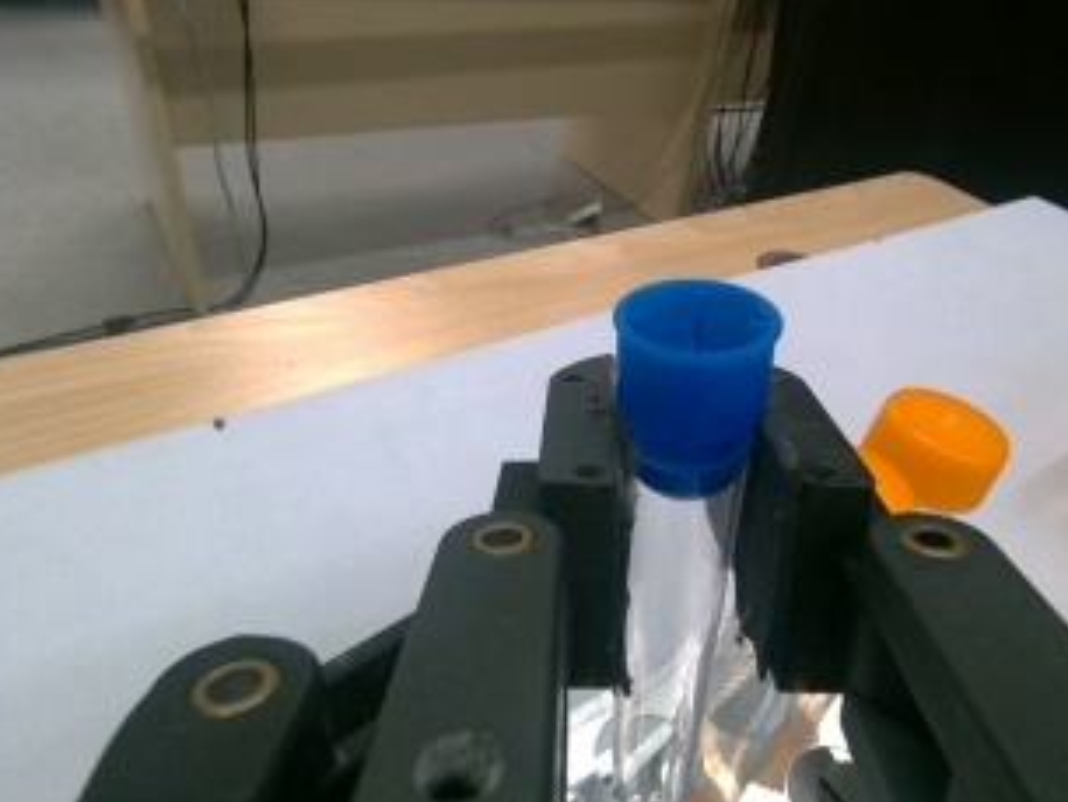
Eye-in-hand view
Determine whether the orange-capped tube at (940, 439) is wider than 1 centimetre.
Yes.
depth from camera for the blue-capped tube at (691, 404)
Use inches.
3.3 inches.
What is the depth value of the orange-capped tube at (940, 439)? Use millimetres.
120 millimetres.
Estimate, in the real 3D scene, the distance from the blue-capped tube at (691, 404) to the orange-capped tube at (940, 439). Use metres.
0.057 metres.
